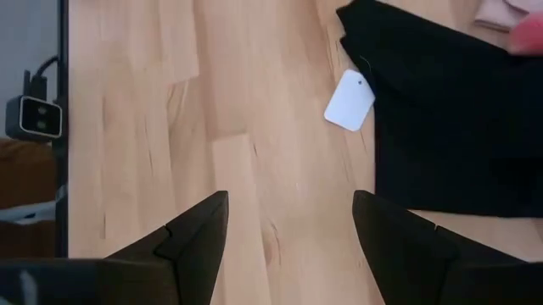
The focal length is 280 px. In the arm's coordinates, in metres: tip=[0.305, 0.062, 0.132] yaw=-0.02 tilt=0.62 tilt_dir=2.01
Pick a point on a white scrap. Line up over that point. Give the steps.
White scrap: pixel (349, 100)
Going straight down, the gripper lands at: (331, 205)
Error right in the picture ≈ 0.021 m
Error up in the picture ≈ 0.095 m
Picture right, in the arm's axes = (cos(yaw), sin(yaw)) = (cos(-0.02), sin(-0.02)) = (1.000, -0.020)
Picture up, in the arm's axes = (-sin(yaw), cos(yaw)) = (0.020, 1.000)
Move = error right × picture right + error up × picture up = 0.021 × (1.000, -0.020) + 0.095 × (0.020, 1.000) = (0.023, 0.095) m
Target = tip + move = (0.305, 0.062) + (0.023, 0.095) = (0.328, 0.157) m
Length of the move = √(0.023² + 0.095²) = 0.098 m
Lined up before the move (within 0.02 m)? 0.098 ≥ 0.02, so no
